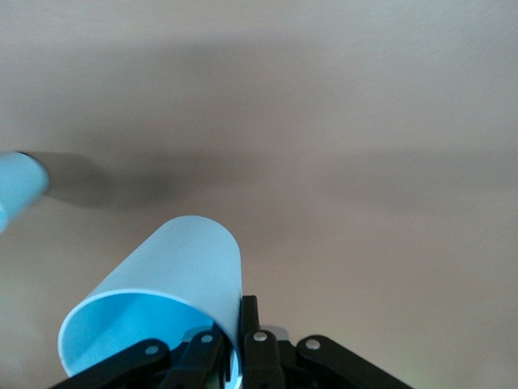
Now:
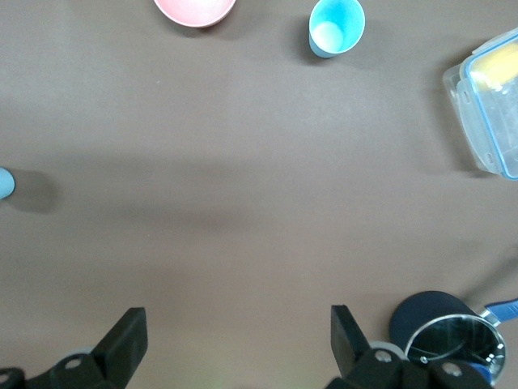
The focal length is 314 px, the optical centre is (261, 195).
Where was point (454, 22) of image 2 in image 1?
out of view
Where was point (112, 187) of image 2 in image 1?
[180, 169]
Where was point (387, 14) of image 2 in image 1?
out of view
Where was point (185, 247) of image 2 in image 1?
[298, 242]
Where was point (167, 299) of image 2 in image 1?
[275, 303]
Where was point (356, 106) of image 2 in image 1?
out of view
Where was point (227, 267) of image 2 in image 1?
[361, 264]
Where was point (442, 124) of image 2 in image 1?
out of view
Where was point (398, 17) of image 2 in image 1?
out of view
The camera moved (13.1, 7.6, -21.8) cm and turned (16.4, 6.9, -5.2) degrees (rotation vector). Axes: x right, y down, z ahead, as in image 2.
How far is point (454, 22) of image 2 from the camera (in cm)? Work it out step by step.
Match in image 1: out of view, so can't triangulate
Depth ≈ 49.1 cm
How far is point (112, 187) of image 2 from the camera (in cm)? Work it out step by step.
Match in image 1: (180, 169)
Lens distortion: small
Without the rotation = (180, 169) rotated by (-16.4, -6.9, 5.2) degrees = (135, 251)
Parallax in y = 251 − 187 = 64 px
Pixels from centre = 251 − 195 = 56 px
Depth = (focal length × move down − pixels from centre × move ahead) ÷ parallax = (314 × 7.6 − 56 × (-21.8)) ÷ 64 = (2386.4 − (-1220.8)) ÷ 64 = 3607.2 ÷ 64 = 56.4 cm
